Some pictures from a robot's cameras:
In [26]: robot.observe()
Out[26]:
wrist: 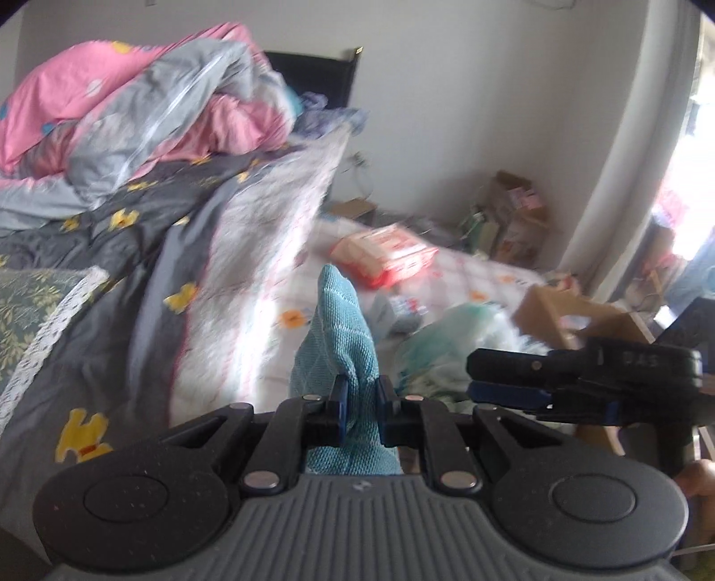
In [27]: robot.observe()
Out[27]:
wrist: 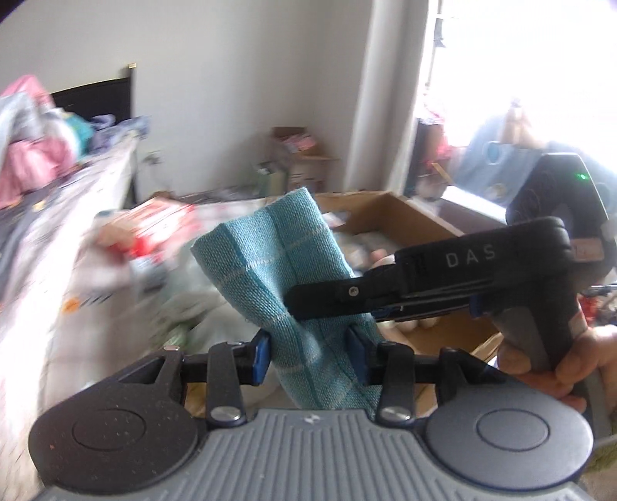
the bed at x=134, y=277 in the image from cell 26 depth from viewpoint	0.38 meters.
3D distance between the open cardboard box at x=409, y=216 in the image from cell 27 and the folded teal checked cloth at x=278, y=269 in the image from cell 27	0.51 meters.
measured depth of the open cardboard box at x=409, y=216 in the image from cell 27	0.57 meters.
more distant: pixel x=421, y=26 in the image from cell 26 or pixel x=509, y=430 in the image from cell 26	Pixel x=421, y=26 in the image from cell 26.
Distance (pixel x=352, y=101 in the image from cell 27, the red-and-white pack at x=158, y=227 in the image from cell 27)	1.53 meters.
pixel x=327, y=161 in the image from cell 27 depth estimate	1.89 meters.
